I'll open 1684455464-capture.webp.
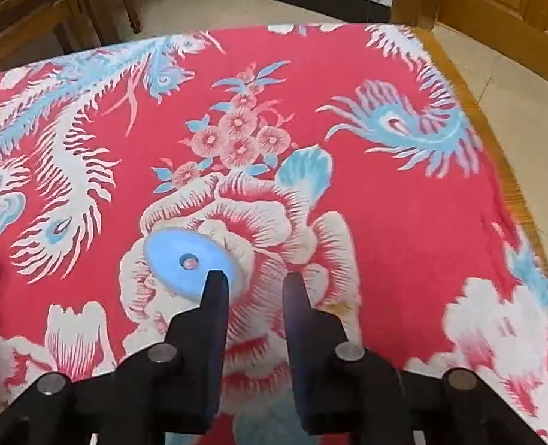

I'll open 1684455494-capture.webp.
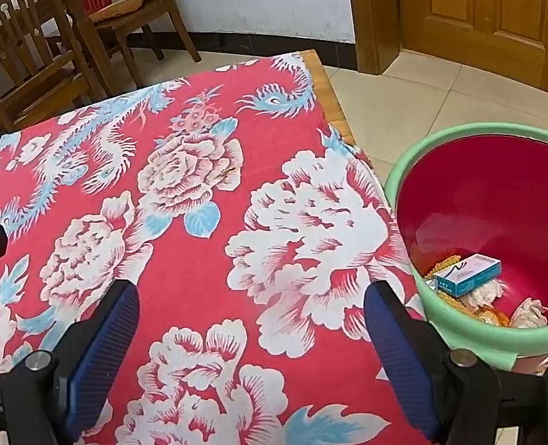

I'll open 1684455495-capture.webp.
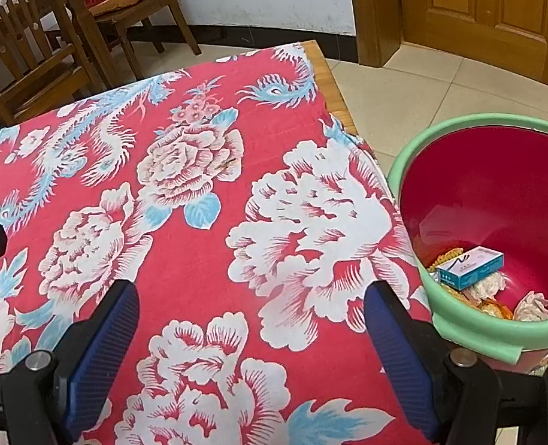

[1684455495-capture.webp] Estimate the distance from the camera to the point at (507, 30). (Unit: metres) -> 1.071
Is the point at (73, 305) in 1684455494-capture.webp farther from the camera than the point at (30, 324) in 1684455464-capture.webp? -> yes
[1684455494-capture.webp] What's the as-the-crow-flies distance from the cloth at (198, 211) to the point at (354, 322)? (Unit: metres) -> 0.159
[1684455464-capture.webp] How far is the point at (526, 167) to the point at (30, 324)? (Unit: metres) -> 1.090
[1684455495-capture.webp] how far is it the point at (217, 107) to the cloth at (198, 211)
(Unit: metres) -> 0.151
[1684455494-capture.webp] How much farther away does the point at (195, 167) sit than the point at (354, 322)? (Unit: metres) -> 0.128
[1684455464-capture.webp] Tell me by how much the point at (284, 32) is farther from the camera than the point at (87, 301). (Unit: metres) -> 0.109
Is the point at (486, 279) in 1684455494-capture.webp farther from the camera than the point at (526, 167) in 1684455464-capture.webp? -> no
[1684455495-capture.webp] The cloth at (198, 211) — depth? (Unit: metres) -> 0.294
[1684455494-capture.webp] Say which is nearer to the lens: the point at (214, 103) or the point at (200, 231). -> point at (200, 231)
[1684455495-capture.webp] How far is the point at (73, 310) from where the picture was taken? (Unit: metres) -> 0.253
